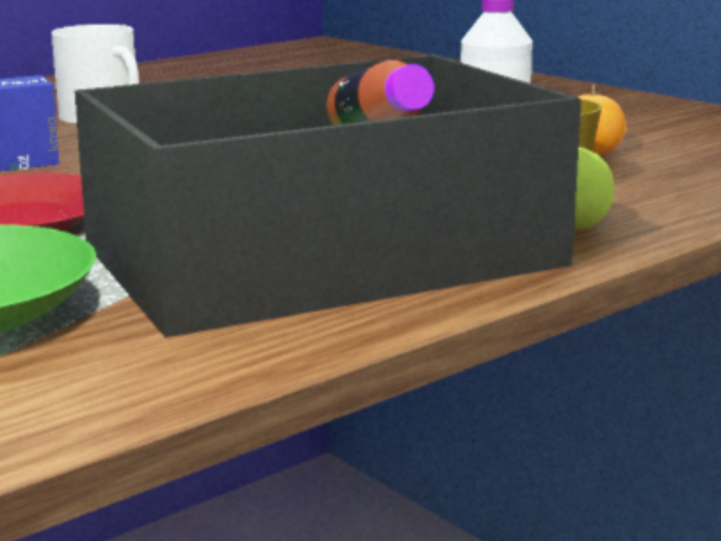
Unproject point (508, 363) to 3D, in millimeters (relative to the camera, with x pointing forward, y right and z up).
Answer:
(1723, 205, -129)

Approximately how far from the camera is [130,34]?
4.322 ft

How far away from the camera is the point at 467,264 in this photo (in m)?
0.835

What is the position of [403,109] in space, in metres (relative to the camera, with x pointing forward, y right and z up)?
(0.836, 0.029, 0.110)

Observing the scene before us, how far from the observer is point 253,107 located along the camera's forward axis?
3.087 ft

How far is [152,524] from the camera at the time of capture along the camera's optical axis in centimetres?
188.6

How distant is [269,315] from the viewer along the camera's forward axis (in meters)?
0.779

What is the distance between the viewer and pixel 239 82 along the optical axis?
36.59 inches

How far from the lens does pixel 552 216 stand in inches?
33.64

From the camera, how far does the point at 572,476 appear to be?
1.678m

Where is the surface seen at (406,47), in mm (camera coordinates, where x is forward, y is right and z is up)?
(1732, 65, 316)

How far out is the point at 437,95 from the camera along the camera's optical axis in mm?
1000

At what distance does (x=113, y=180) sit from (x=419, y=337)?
23.3 cm
